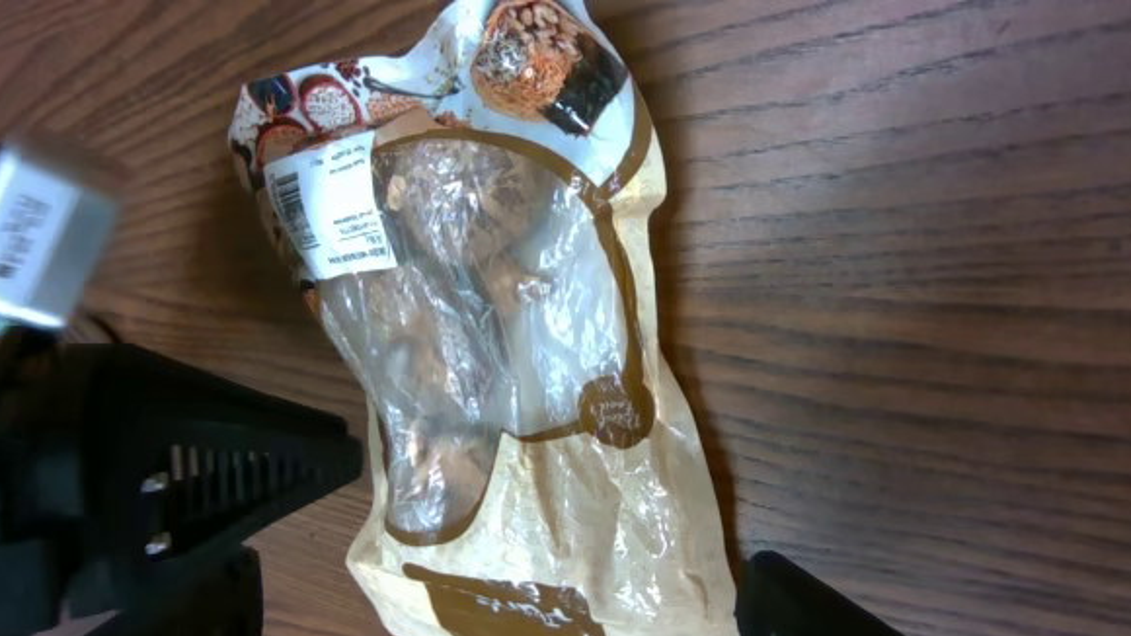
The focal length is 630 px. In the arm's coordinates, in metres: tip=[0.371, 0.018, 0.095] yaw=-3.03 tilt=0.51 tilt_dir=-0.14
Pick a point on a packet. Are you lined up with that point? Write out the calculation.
Packet: at (449, 166)
Going straight down, the gripper lands at: (683, 381)
Gap right in the picture ~ -0.060 m
Gap up in the picture ~ 0.057 m
Picture right, in the arm's axes = (cos(yaw), sin(yaw)) = (cos(-3.03), sin(-3.03)) = (-0.994, -0.111)
Picture up, in the arm's axes = (-sin(yaw), cos(yaw)) = (0.111, -0.994)
Move = gap right * picture right + gap up * picture up = -0.060 * (-0.994, -0.111) + 0.057 * (0.111, -0.994) = (0.066, -0.050) m
Target = tip + move = (0.371, 0.018) + (0.066, -0.050) = (0.437, -0.032) m
Length of the move = sqrt(0.066**2 + (-0.050)**2) = 0.083 m
Lined up (within 0.02 m)? 0.083 >= 0.02, so no
